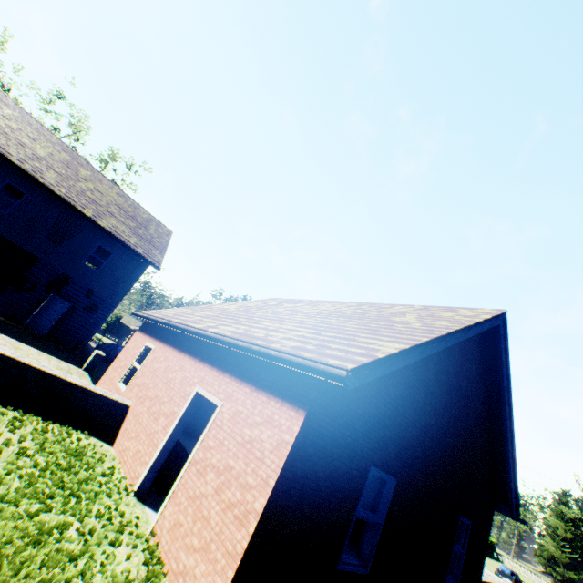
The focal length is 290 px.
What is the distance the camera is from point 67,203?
1672 centimetres

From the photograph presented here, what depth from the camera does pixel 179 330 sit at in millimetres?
8219

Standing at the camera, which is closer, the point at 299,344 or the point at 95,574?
the point at 95,574

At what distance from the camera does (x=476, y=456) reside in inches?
338

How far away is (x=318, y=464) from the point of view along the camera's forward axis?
171 inches

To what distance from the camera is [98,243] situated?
59.2 ft

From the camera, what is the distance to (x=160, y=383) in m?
7.68

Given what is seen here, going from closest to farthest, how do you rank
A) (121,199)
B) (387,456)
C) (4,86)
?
(387,456) → (121,199) → (4,86)

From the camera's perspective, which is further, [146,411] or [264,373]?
[146,411]

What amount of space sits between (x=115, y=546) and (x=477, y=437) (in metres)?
9.22

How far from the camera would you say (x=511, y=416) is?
8.75 m

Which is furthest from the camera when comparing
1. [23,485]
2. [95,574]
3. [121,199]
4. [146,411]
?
[121,199]

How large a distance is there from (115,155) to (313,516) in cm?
3623

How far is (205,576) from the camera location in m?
3.66

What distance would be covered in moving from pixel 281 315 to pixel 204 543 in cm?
602

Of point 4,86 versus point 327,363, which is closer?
point 327,363

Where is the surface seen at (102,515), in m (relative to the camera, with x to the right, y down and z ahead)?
(-2.83, 3.35, 4.36)

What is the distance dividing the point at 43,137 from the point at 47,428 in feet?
71.0

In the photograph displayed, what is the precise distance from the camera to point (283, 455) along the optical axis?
3979 millimetres

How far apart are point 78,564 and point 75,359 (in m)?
14.5

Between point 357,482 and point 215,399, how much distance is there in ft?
9.65

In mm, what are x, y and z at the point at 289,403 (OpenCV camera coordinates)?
(-35, 1712, 4473)

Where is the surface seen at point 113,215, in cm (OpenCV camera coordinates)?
(-1207, -515, 1975)
